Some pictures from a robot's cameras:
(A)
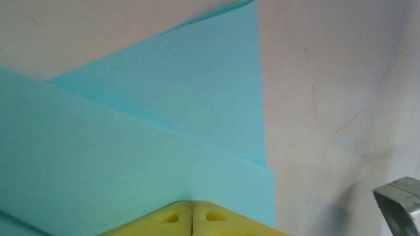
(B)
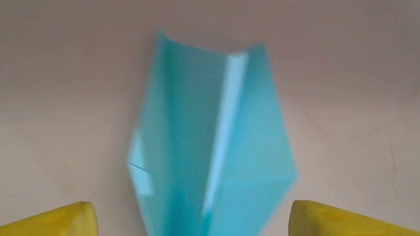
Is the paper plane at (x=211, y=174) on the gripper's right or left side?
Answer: right
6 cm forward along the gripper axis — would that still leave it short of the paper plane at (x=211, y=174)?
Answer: yes
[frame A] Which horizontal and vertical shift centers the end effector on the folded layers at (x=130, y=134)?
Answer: 1.5 cm left and 3.4 cm up
